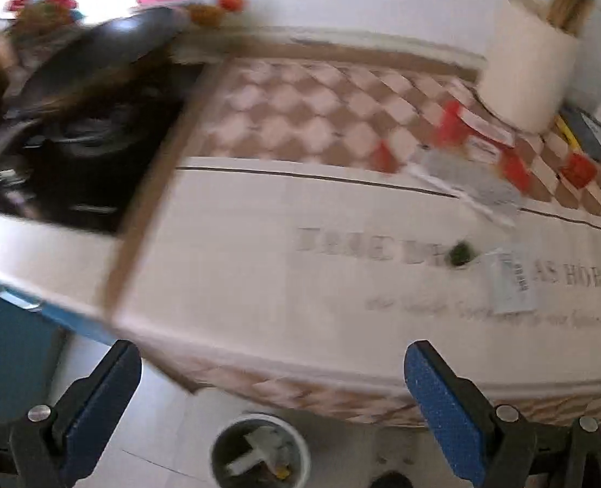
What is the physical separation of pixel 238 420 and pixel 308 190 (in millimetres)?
615

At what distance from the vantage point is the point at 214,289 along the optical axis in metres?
0.332

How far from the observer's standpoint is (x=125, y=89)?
36.9cm

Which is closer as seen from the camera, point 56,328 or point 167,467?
point 167,467

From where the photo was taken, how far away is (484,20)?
1.452ft

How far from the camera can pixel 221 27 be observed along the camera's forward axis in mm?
568

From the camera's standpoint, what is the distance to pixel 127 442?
930mm

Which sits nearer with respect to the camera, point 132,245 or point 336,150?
point 132,245

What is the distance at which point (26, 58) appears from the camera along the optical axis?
466 mm

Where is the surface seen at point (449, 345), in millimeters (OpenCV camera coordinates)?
(149, 98, 295)

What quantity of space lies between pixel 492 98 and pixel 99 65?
696 millimetres

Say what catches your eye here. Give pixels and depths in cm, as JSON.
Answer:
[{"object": "small dark green scrap", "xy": [461, 254], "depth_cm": 34.3}, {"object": "white round trash bin", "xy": [261, 458], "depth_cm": 76.6}, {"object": "counter", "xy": [268, 302], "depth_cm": 32.5}, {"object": "pale paper wrapper", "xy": [513, 281], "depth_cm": 32.6}, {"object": "paper roll", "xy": [529, 69], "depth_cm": 36.8}]

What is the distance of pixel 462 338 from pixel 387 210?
167 mm

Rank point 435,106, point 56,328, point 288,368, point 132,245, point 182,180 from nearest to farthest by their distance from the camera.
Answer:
point 288,368, point 132,245, point 182,180, point 435,106, point 56,328

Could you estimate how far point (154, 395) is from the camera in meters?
1.030

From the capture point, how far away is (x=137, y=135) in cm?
45.9

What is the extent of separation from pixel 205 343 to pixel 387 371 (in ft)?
0.586

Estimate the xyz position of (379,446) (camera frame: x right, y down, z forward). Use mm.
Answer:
(266, 642, 900)
